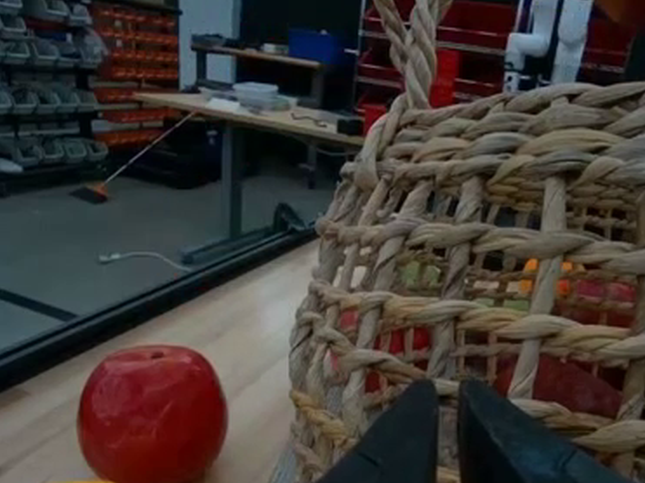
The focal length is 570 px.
Do I correct left or right to get aligned with the red apple? Answer in a sentence.
Aligning the TCP with the red apple requires a shift to the left.
How far ahead, along the approach direction, is the red apple from the gripper fingers? Answer in a sentence.
The forward distance from the fingertips along the approach axis to the red apple is 151 millimeters.
For the tool to point directly at the red apple, does it move up or down in the camera picture? Answer in a sentence.
Going by the hand-eye camera, the hand must shift toward the red apple down.
